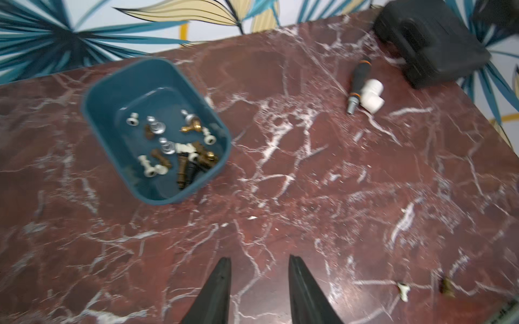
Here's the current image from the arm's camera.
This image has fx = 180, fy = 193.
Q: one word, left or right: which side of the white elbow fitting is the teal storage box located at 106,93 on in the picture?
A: left
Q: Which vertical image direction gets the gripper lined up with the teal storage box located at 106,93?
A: up
